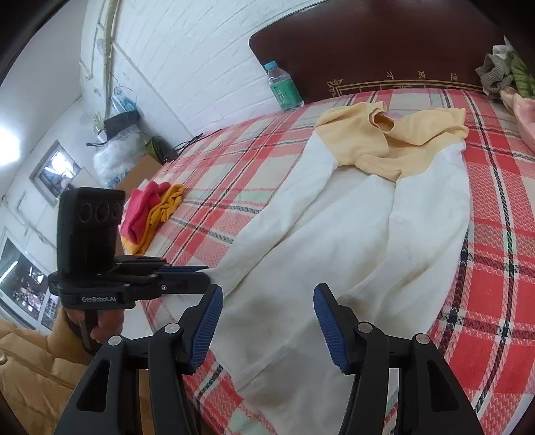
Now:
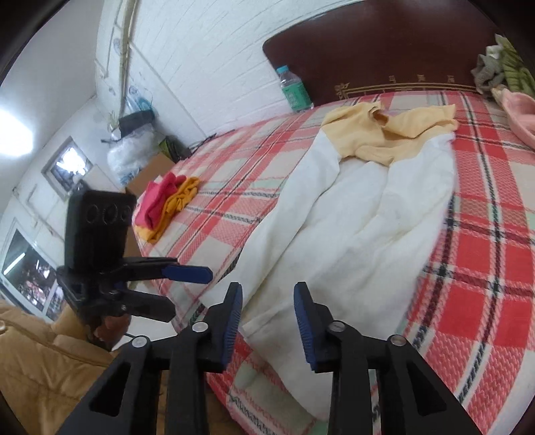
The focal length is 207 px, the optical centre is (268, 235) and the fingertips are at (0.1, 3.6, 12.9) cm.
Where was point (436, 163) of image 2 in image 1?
[450, 182]
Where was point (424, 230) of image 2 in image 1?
[440, 274]
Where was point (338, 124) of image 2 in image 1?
[334, 127]
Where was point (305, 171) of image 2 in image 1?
[297, 183]
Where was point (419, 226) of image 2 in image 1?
[433, 266]
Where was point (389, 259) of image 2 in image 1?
[396, 309]
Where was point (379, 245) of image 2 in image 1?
[387, 292]
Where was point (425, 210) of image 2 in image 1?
[440, 244]
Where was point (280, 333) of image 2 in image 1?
[273, 387]
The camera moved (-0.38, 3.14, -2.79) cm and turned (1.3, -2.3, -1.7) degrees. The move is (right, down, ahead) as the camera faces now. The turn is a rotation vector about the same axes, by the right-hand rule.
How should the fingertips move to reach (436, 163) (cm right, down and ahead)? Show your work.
In image 1: (450, 182)
Lens distortion: too large to triangulate
Depth ≈ 13.7 cm
Right of the camera ≈ 15.8 cm
Down from the camera ≈ -6.7 cm
From the fingertips = (right, down, depth) − fingertips = (15.8, -6.7, 13.7) − (0.1, 3.6, 12.9) = (15.7, -10.3, 0.8) cm
Between the fingers? no
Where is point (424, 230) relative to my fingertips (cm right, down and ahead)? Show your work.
In image 1: (440, 274)
Lens distortion: too large to triangulate
Depth ≈ 11.4 cm
Right of the camera ≈ 10.9 cm
Down from the camera ≈ -0.3 cm
From the fingertips = (right, down, depth) − fingertips = (10.9, -0.3, 11.4) − (0.1, 3.6, 12.9) = (10.8, -3.9, -1.5) cm
Between the fingers? no
